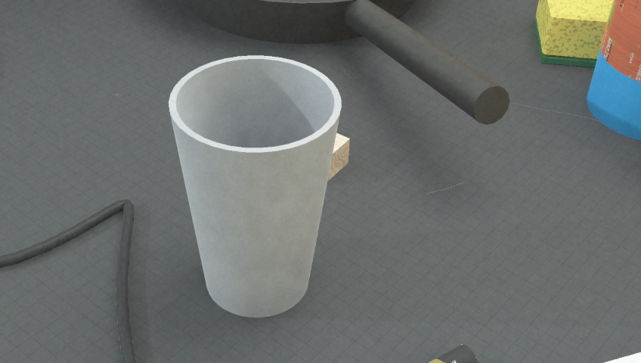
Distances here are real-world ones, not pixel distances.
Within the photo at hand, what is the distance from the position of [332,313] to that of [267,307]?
0.033 meters

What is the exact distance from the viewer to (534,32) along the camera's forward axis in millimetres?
663

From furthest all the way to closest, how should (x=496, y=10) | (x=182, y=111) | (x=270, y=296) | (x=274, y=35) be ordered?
(x=496, y=10)
(x=274, y=35)
(x=270, y=296)
(x=182, y=111)

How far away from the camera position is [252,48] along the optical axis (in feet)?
2.067

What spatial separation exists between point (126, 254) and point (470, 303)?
0.177 metres

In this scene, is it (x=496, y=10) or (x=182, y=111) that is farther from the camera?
(x=496, y=10)

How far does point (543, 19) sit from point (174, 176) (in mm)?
294

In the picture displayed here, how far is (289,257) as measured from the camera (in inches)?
16.11

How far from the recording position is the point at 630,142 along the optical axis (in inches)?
22.00

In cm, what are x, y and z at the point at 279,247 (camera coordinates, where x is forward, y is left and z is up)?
(40.0, 1.9, -3.0)

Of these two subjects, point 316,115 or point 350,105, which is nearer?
point 316,115

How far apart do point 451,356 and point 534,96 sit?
0.252 metres

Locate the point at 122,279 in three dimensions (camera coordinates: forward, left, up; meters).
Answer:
(0.442, 0.099, -0.049)

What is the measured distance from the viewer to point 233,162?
361 millimetres

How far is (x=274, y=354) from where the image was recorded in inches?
16.39

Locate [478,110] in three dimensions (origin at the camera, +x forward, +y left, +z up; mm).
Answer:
(466, -83, 38)

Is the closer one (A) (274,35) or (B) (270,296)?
(B) (270,296)

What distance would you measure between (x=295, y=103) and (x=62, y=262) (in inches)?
5.90

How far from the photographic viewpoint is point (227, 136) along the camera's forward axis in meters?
0.429

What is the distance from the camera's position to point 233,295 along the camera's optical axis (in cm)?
42.4

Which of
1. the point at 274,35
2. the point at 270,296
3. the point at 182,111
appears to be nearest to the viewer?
the point at 182,111

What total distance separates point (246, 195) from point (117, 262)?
0.114m

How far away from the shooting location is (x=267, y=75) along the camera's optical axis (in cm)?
41.6
